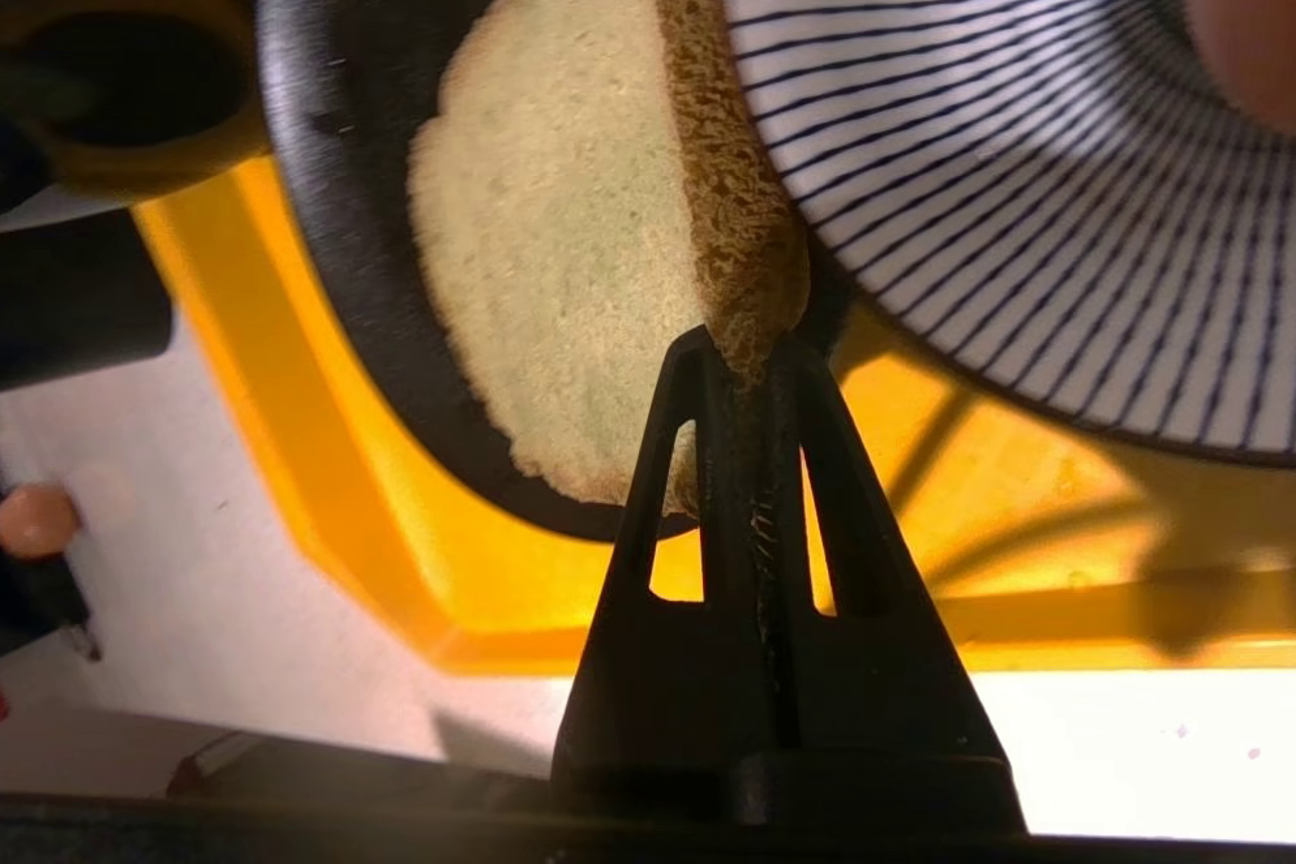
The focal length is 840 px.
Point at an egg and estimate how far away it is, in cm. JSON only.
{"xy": [33, 523], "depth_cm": 66.4}
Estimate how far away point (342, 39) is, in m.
0.239
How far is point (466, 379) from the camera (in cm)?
25.8
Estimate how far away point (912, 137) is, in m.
0.115
